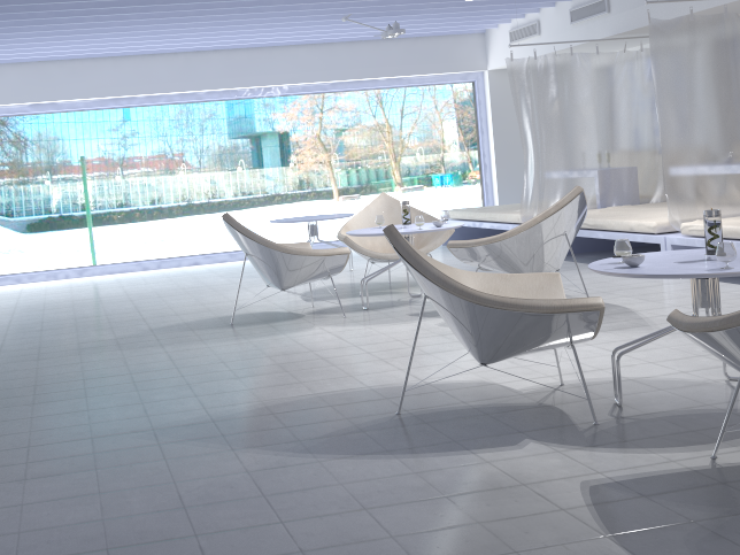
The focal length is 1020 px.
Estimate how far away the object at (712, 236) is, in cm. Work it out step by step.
Edge pixels: (712, 208), (714, 256)
Actual size ≈ 17.8 cm
Apparent size = √((714 − 712)² + (256 − 208)²) = 48 px
Distance from the camera = focal length × actual size ÷ apparent size = 1020 × 17.8 ÷ 48 = 378.2 cm
